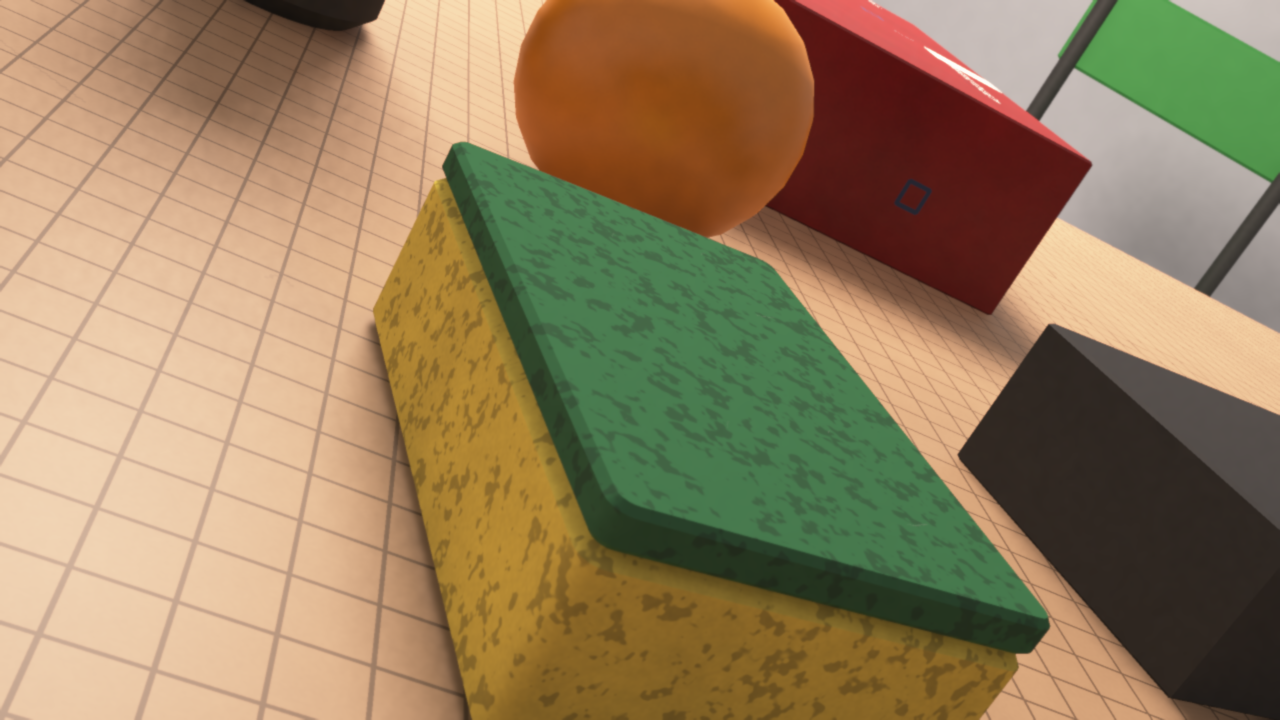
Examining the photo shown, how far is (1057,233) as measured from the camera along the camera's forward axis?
76.3 centimetres

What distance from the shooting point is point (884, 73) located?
437 millimetres

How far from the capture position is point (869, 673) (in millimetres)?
161

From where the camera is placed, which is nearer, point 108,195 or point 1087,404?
point 108,195

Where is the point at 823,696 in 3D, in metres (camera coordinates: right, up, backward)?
(0.022, -0.040, -0.161)

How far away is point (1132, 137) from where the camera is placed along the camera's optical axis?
276.4 cm

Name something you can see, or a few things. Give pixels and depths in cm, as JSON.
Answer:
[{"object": "sponge", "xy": [669, 478], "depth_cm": 14.8}]

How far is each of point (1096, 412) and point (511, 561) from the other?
18.0cm

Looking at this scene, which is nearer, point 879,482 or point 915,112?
point 879,482

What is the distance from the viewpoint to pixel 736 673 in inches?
6.09

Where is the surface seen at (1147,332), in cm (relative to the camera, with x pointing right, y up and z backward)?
(23.5, 1.3, -62.2)

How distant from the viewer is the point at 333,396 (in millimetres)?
201

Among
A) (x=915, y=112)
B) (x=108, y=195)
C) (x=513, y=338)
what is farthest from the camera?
(x=915, y=112)

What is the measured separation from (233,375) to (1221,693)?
0.649 ft

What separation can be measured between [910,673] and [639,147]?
0.171m

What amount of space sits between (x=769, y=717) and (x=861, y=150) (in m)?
0.315

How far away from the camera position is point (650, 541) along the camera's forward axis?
0.461 feet

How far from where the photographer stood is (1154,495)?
27.4 cm
